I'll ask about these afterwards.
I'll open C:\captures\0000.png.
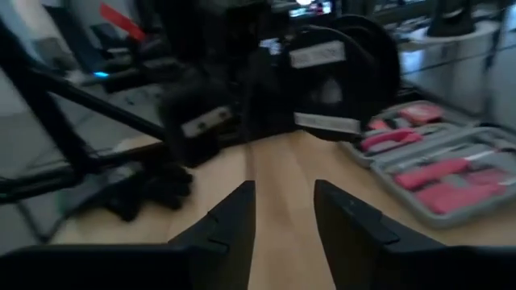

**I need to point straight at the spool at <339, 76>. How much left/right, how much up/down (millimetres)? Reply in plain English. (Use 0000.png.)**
Correction is 33 mm to the right and 40 mm up.

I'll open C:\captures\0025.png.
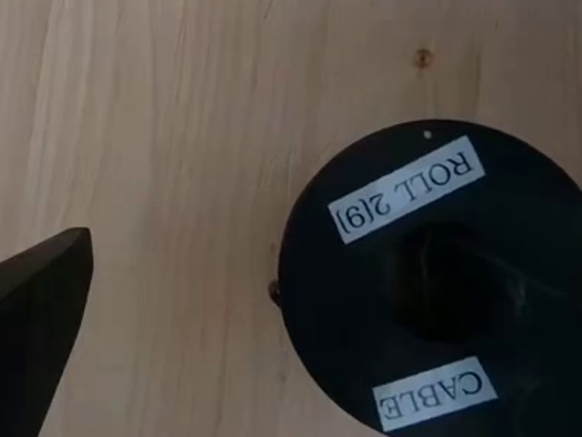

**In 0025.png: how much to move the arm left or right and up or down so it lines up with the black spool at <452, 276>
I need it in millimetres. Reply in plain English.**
Roughly 37 mm to the right and 1 mm down.

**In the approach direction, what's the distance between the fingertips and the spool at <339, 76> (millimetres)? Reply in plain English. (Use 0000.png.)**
Something like 54 mm.

